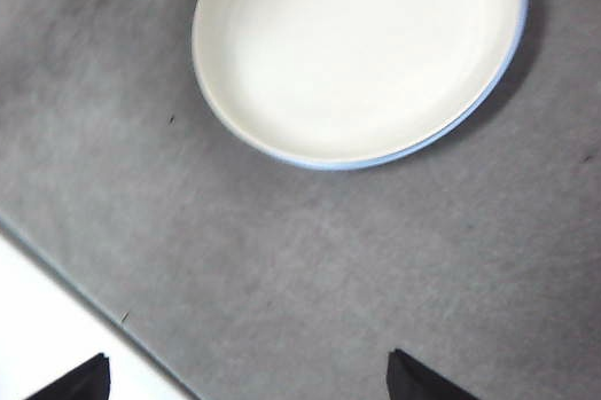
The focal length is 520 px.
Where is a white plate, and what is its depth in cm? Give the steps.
Pixel: (335, 69)
Edge pixels: (195, 70), (504, 70)
Size in the image = 504 − 195 = 309 px
Real size ≈ 19.6 cm
Depth = focal length × real size / size in the image = 520 × 19.6 / 309 = 33.0 cm
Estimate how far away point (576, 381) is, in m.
0.270
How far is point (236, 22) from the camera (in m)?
0.382
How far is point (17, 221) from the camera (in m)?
0.441
